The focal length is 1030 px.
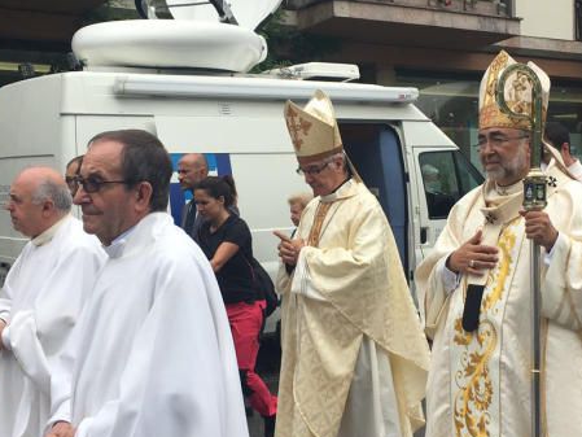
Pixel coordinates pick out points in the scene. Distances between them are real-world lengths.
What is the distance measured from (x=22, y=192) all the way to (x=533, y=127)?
6.43 feet

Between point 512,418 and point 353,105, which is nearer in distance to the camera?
point 512,418

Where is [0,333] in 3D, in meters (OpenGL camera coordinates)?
(-1.08, -0.43, -3.88)

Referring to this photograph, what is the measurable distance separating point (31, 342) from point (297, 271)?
4.89ft

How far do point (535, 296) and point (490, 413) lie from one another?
483 millimetres

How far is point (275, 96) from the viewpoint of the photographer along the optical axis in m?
8.40

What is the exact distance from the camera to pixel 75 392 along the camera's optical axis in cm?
273

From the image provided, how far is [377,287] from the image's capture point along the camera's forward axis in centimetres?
488

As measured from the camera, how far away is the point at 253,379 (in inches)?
246

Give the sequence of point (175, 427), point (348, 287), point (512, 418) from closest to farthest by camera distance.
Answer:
point (175, 427) < point (512, 418) < point (348, 287)

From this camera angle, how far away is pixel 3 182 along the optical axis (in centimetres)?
817

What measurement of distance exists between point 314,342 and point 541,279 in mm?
1644

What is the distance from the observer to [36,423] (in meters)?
3.98

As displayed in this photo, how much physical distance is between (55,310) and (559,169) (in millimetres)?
1937

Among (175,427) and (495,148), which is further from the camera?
(495,148)

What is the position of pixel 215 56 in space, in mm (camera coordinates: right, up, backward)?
(-597, 1294, -8312)

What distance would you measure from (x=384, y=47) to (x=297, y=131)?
12465 mm

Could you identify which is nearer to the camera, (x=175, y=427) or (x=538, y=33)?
(x=175, y=427)

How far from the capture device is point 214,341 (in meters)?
2.68

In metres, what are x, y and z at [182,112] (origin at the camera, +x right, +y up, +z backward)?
(-0.83, 0.81, -7.93)

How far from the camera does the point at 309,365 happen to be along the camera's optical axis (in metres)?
4.87

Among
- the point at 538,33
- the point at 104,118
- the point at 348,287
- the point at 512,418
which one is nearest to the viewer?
the point at 512,418

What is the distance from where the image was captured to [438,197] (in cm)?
928
